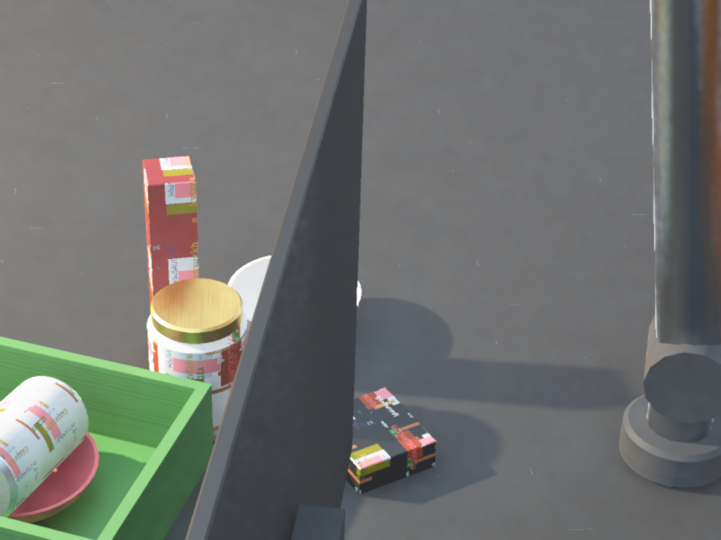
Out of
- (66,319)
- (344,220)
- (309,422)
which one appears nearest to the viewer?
(309,422)

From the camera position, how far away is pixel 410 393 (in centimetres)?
141.6

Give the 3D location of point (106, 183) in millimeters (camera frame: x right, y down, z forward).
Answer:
(-260, -89, 1687)

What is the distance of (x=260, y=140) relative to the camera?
1.768 metres

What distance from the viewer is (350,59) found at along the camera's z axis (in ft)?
3.127

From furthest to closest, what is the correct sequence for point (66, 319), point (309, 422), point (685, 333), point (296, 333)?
1. point (66, 319)
2. point (685, 333)
3. point (309, 422)
4. point (296, 333)

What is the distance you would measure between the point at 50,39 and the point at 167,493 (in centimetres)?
86.2

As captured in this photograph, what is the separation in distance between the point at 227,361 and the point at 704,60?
17.42 inches

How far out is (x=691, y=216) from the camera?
1202 mm

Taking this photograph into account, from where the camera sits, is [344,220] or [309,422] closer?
[309,422]

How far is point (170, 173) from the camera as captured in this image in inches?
52.58

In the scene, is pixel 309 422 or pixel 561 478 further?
pixel 561 478

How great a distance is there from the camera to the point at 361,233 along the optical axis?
1.623 metres

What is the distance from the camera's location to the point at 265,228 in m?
1.626

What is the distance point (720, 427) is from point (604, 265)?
291 mm

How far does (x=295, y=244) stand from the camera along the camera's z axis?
77.9cm

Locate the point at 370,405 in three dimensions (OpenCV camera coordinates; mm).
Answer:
(9, 112, 1357)

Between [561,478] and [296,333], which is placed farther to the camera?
[561,478]

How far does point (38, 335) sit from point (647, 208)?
62.7cm

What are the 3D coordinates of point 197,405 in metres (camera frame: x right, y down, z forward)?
(-0.126, 0.105, 1.277)

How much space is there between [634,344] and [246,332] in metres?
0.374

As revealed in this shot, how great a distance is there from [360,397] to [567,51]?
74.4 cm

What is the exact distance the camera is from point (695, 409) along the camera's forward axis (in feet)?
4.212
